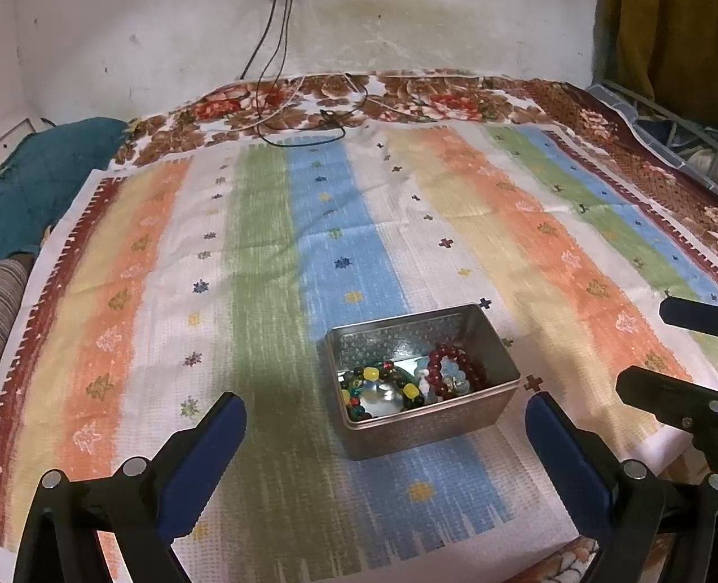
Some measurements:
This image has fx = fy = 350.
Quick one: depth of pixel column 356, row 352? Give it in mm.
310 mm from the camera.
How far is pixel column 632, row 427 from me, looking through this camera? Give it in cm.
I'd estimate 24.6 cm.
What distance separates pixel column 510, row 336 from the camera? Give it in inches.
Approximately 13.7 in.
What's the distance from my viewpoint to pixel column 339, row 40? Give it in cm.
Roughly 85.2 cm.
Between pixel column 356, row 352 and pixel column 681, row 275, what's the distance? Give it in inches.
About 23.0 in apart.
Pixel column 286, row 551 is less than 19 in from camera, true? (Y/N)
Y
